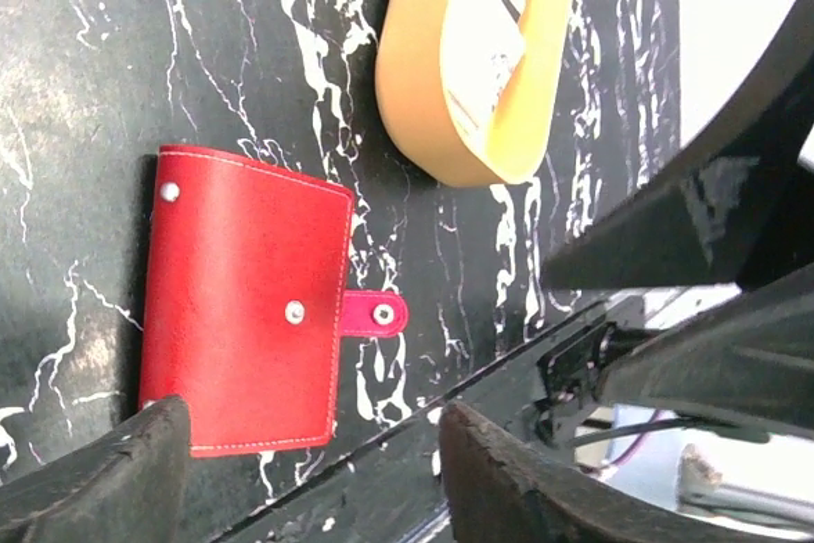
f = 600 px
**How far to the left or right of where the gripper is pointing is the red card holder at (252, 310), in centimetres? Positive means left.**
+2.2

**how far in front of the tool tip is the red card holder at (252, 310), along the approach
Use centimetres.**
6.2

